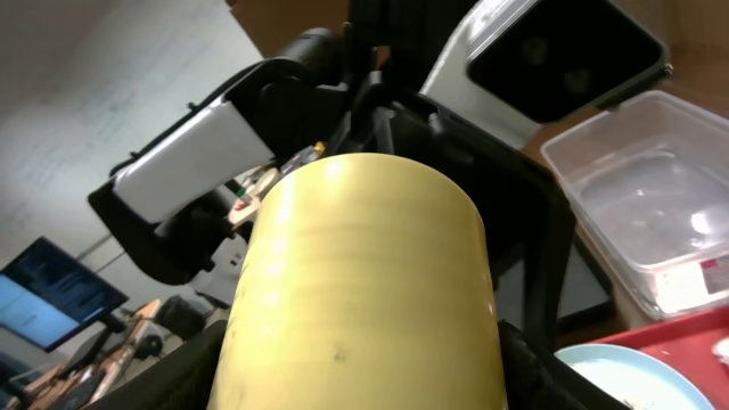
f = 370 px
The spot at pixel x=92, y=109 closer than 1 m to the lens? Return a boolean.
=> false
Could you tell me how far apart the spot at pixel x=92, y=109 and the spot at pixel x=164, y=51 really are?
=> 0.61 m
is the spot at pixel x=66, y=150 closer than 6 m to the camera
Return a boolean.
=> true
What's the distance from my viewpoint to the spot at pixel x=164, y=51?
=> 2.13 m
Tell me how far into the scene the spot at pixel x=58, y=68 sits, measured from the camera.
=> 2.16 m
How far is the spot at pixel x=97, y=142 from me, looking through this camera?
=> 2.33 m
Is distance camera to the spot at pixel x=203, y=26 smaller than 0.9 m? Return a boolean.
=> false
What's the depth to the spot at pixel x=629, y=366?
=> 0.39 m
